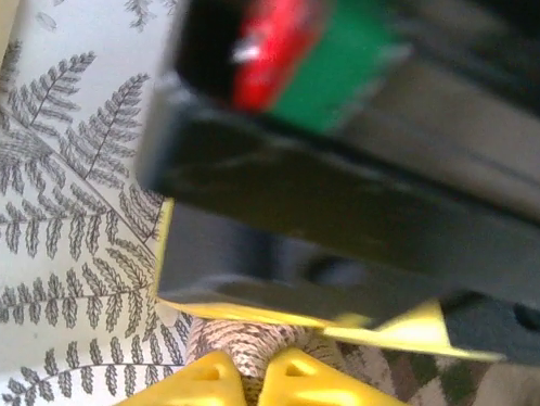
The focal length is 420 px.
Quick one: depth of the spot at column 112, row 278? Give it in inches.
Estimated at 4 in.
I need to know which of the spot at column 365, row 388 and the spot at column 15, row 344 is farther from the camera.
the spot at column 15, row 344
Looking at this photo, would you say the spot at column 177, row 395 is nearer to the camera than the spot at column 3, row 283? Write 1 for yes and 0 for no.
1
